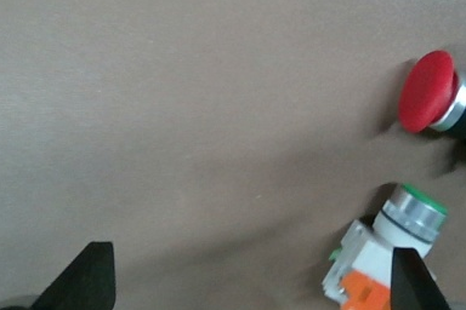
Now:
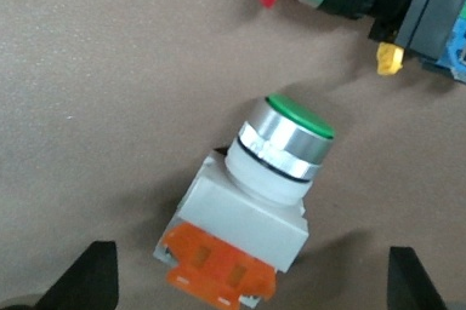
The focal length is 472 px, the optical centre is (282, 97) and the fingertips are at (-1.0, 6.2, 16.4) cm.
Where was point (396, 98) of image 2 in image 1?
out of view
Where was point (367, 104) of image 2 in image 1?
[459, 188]
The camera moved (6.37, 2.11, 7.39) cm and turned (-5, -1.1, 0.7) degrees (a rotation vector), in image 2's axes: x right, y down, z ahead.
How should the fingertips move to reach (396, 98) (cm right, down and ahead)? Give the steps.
In image 1: out of view, so can't triangulate
Depth by eye ≈ 15.9 cm
Right of the camera = (x - centre x) * depth / focal length = (396 - 282) * 15.9 / 472 = 3.8 cm
Down from the camera = (y - centre y) * depth / focal length = (98 - 97) * 15.9 / 472 = 0.0 cm
From the fingertips = (right, down, depth) - fingertips = (3.8, 0.0, 15.9) - (-1.0, 6.2, 16.4) = (4.8, -6.2, -0.5) cm
Would the fingertips close on that exact spot? no
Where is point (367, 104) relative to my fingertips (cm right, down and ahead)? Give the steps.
In image 1: (459, 188)
Lens distortion: small
Corrected for the turn = (459, 188) rotated by (5, 1.1, -0.7) degrees = (468, 144)
Shift in x = 468 - 367 = 101 px
Pixels from centre = 468 - 282 = 186 px
Depth = (focal length * move right - pixels from centre * move ahead) / shift = (472 * 6.37 - 186 * 7.39) / 101 = (3006.64 - 1374.54) / 101 = 1632.1 / 101 = 16.2 cm
Right of the camera = (x - centre x) * depth / focal length = (367 - 282) * 16.2 / 472 = 2.9 cm
Down from the camera = (y - centre y) * depth / focal length = (104 - 97) * 16.2 / 472 = 0.2 cm
From the fingertips = (right, down, depth) - fingertips = (2.9, 0.2, 16.2) - (-1.0, 6.2, 16.4) = (3.9, -6.0, -0.2) cm
Would the fingertips close on that exact spot? no
